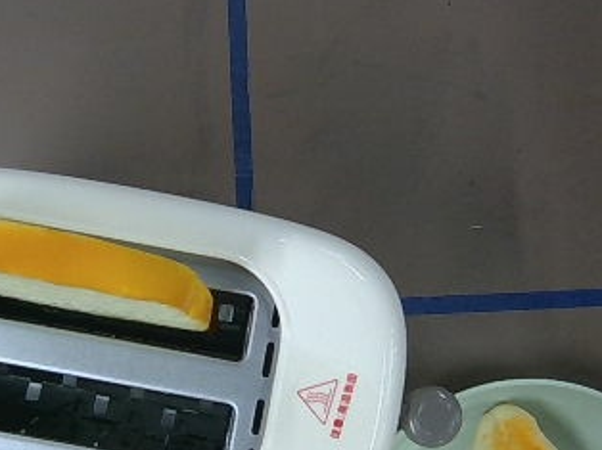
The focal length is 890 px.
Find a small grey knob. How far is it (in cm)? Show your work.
Pixel: (430, 414)
Edge pixels: (431, 387), (431, 447)
Apparent size = 447 - 387 = 60 px
True size ≈ 2.3 cm
Depth = focal length · true size / apparent size = 890 · 2.3 / 60 = 34.1 cm
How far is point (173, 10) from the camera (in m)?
0.49
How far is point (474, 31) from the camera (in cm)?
48.7
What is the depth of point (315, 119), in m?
0.49
